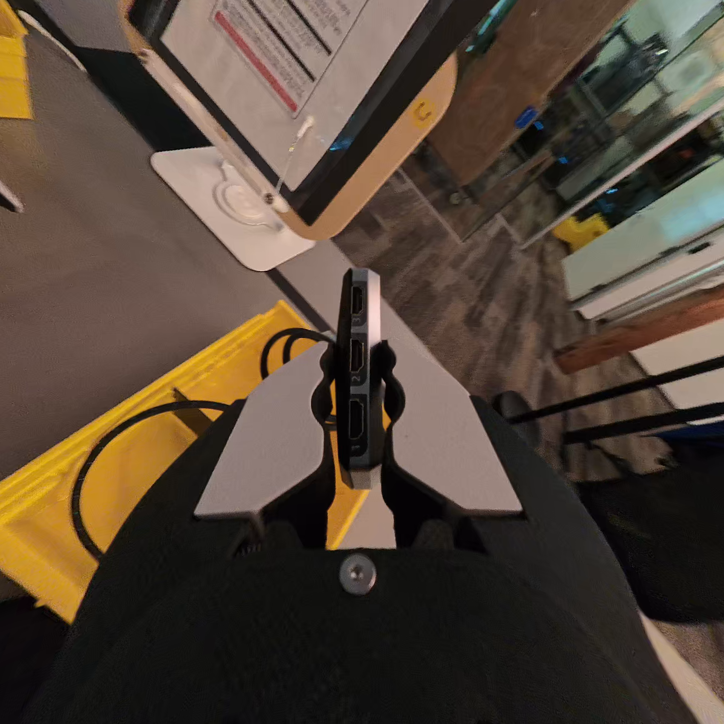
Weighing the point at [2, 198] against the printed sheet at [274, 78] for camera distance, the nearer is the point at [2, 198].
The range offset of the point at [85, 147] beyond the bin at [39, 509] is 15.6 centimetres.
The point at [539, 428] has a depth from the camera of 194.6 centimetres.
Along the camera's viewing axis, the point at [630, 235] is 346.5 centimetres out.
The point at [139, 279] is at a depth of 37.3 centimetres.
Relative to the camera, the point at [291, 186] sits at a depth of 35.1 centimetres.
